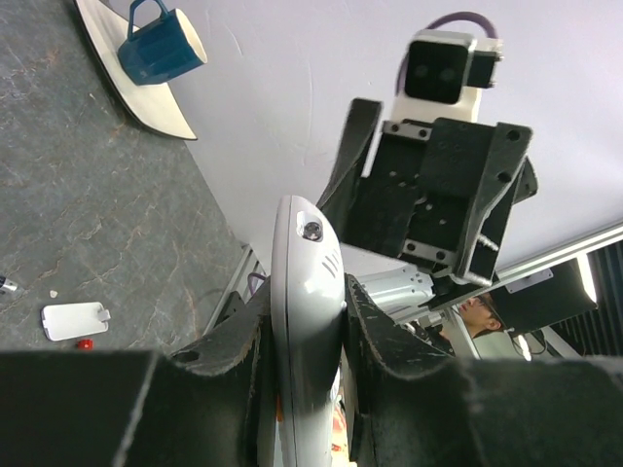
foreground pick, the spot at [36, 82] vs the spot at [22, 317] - The spot at [22, 317]
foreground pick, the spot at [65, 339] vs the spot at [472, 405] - The spot at [472, 405]
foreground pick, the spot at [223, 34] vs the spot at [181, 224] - The spot at [181, 224]
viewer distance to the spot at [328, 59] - 71.4 centimetres
